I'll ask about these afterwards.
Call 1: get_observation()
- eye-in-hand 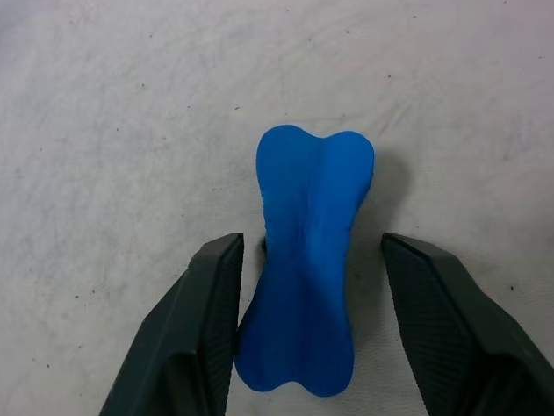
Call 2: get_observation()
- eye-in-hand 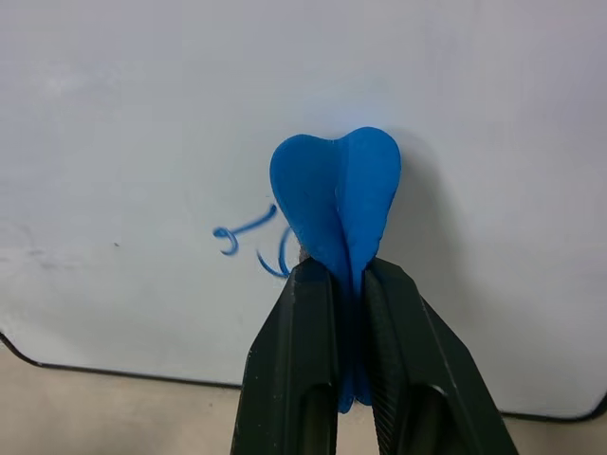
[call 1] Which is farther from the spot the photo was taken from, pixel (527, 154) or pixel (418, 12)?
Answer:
pixel (418, 12)
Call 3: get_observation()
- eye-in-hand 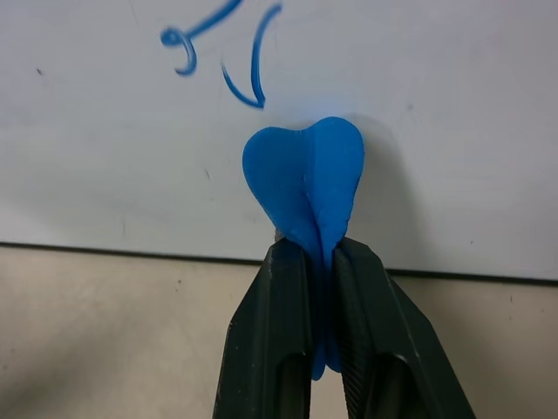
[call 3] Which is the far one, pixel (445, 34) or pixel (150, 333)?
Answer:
pixel (150, 333)
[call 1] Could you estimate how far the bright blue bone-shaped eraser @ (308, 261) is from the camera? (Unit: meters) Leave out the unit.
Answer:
0.091
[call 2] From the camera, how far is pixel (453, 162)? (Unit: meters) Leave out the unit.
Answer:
0.101
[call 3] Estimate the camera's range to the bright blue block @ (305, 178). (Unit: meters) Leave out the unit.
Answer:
0.095
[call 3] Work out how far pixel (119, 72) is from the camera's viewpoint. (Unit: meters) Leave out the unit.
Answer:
0.097
